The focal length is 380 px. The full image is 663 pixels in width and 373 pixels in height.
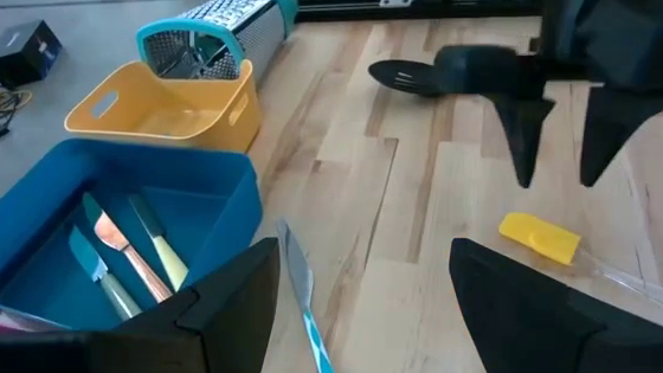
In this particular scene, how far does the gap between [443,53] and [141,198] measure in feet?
1.170

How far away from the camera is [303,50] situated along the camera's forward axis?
1.976 feet

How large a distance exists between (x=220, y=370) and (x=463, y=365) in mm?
253

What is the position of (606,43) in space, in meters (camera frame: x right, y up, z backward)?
(0.153, 0.080, -0.212)

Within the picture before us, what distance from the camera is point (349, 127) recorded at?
46.2 centimetres

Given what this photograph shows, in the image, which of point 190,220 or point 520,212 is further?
point 190,220

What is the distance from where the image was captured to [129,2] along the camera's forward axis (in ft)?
10.879

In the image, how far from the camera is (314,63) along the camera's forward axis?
1.871 ft

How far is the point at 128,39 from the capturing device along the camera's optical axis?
9.243 ft

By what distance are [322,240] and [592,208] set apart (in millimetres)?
241

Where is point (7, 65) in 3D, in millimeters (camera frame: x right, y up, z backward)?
(-2160, 806, -2531)

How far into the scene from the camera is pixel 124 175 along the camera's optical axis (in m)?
0.444

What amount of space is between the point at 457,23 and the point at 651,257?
0.415 meters

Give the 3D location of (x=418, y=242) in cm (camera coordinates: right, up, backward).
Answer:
(7.8, -5.0, -34.2)

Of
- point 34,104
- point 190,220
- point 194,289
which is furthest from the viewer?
point 34,104

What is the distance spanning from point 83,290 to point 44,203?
0.123 metres

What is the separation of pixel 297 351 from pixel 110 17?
372.5 cm

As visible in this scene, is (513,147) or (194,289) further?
(513,147)

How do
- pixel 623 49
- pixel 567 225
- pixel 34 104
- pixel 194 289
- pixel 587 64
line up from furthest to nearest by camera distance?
pixel 34 104 > pixel 567 225 > pixel 587 64 > pixel 623 49 > pixel 194 289

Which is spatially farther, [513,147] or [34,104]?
[34,104]

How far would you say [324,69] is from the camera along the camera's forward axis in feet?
1.821

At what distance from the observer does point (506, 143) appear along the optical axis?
1.315 ft

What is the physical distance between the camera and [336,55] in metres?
0.574
